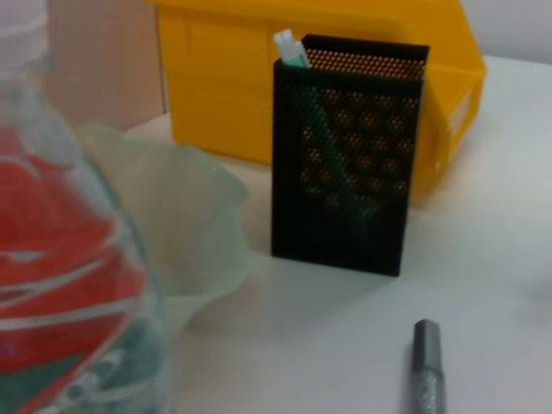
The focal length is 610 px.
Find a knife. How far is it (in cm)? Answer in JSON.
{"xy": [425, 374], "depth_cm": 24.4}
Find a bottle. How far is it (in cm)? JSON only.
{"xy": [61, 265], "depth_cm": 10.0}
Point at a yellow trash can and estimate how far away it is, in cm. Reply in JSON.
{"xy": [220, 63], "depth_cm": 41.8}
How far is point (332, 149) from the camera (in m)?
0.304
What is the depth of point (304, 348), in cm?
27.4
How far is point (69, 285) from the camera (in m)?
0.102
